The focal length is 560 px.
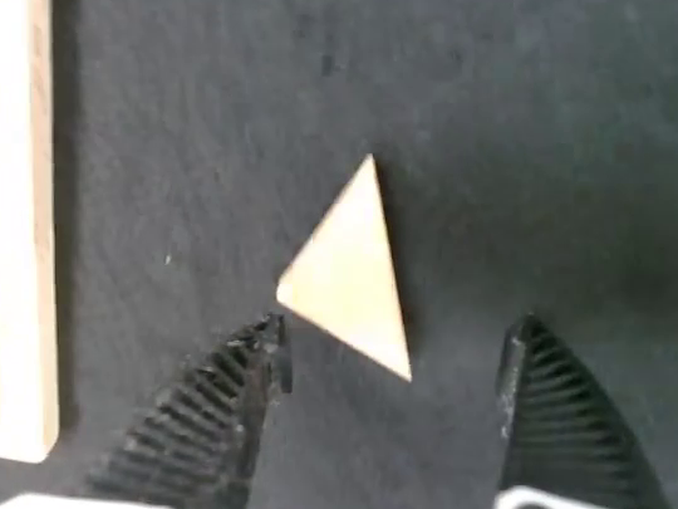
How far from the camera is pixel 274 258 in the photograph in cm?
12.1

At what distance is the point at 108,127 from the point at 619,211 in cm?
10.3

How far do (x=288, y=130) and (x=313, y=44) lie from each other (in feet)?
0.053

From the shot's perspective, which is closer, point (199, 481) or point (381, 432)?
point (199, 481)

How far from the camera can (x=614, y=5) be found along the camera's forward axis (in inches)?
3.96

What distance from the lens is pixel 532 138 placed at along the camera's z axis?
110 millimetres

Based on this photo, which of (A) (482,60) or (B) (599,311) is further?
(B) (599,311)

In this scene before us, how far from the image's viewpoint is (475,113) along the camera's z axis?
0.108 metres

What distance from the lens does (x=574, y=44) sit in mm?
103

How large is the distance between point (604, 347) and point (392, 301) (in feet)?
0.166

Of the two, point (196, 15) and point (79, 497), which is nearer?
point (79, 497)

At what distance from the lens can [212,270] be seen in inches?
4.84

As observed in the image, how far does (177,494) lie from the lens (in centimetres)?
8.1

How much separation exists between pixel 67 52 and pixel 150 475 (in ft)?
0.250

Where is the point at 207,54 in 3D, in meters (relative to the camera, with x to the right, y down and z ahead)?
(-0.024, -0.037, 0.105)

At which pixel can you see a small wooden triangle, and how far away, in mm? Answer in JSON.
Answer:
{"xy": [352, 278], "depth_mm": 121}

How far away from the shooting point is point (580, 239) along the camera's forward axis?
118mm

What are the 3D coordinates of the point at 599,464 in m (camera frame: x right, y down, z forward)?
(0.039, 0.032, 0.085)
